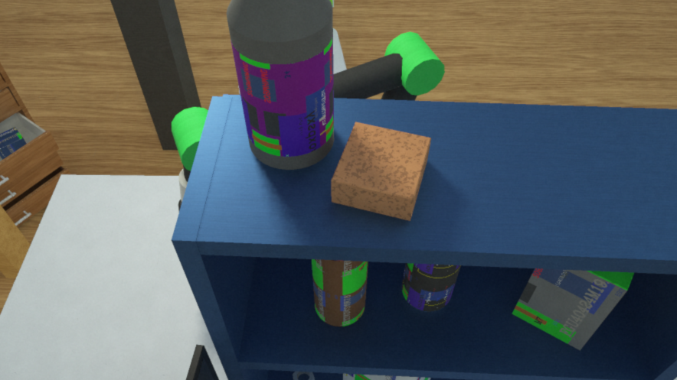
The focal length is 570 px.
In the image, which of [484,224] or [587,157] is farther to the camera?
[587,157]

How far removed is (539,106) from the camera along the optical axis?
0.48 metres

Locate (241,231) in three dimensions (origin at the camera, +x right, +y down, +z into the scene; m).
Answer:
(-0.069, 0.029, 0.402)

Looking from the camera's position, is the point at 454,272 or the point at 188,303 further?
the point at 188,303

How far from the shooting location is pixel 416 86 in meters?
0.84

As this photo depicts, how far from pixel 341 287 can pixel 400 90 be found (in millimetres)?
433

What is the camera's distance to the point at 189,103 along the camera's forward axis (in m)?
2.46

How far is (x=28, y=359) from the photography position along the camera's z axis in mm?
1020

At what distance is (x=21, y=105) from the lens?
2.28 metres

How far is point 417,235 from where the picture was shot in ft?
1.31

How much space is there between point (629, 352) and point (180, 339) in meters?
0.76

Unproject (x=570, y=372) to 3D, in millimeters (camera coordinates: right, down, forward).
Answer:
(226, 179, 552)

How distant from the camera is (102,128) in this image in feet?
8.98

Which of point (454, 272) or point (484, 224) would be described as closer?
point (484, 224)

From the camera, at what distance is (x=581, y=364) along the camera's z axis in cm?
55.8

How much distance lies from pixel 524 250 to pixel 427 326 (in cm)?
22.0

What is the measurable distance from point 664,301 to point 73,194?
1162mm
